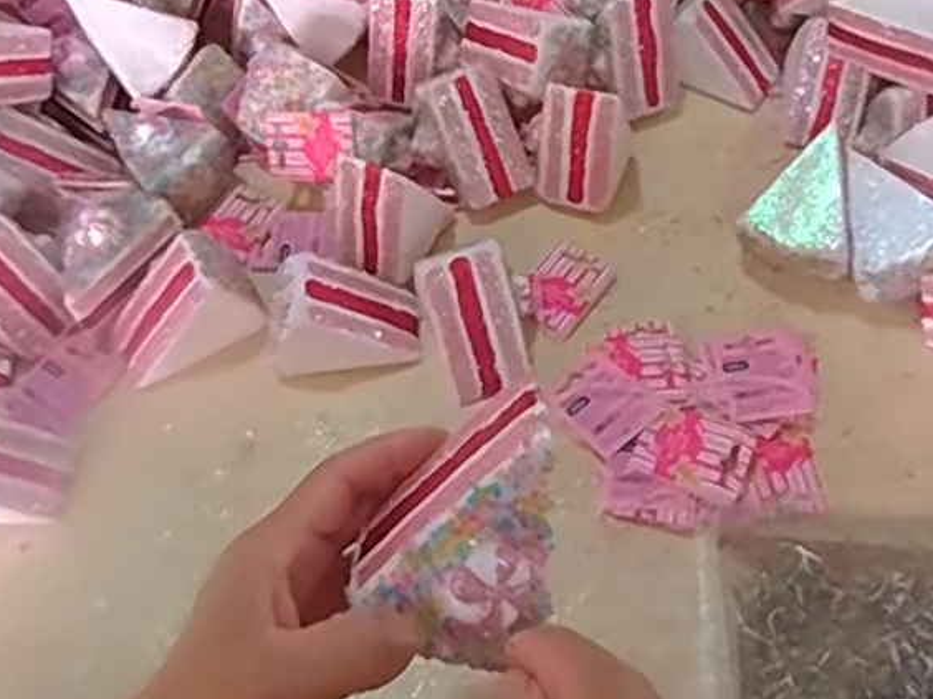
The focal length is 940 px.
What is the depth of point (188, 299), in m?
0.544
